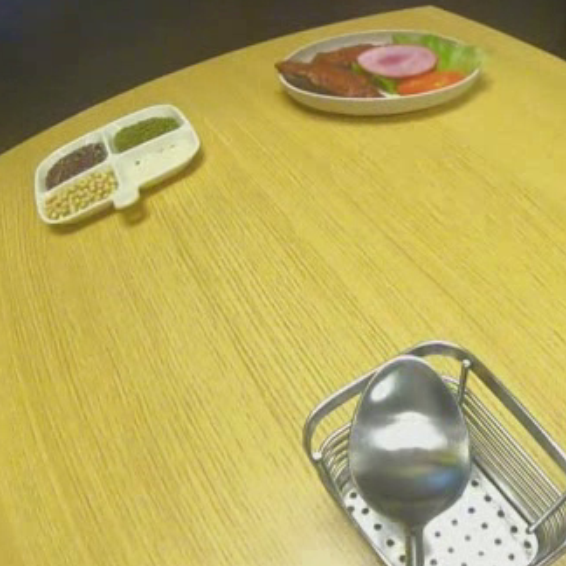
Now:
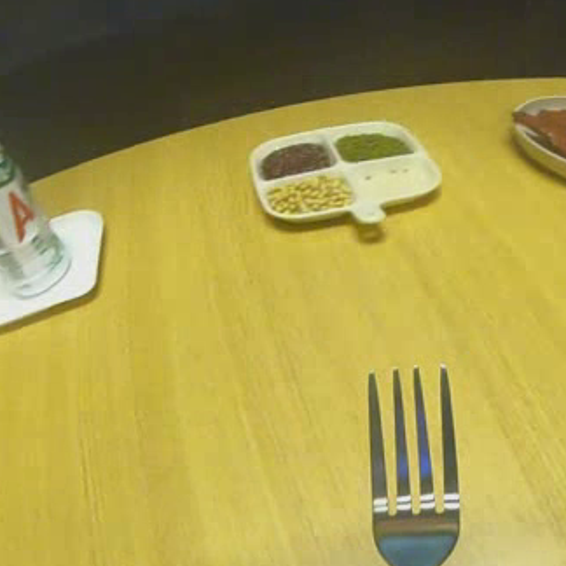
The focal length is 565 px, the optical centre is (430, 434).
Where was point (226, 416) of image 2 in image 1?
[17, 416]
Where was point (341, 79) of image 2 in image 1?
[117, 76]
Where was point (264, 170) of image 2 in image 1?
[46, 181]
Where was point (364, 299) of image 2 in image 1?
[127, 279]
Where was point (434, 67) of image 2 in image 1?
[204, 41]
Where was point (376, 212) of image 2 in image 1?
[132, 194]
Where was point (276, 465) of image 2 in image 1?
[57, 450]
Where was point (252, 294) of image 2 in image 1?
[34, 300]
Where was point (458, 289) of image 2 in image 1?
[209, 246]
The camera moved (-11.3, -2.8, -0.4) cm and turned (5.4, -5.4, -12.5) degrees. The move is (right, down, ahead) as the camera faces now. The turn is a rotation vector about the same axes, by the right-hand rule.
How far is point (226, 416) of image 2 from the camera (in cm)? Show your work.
In image 1: (17, 416)
Lens distortion: too large to triangulate
Depth ≈ 33.0 cm
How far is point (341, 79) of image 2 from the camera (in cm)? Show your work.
In image 1: (117, 76)
Lens distortion: too large to triangulate
Depth ≈ 53.2 cm
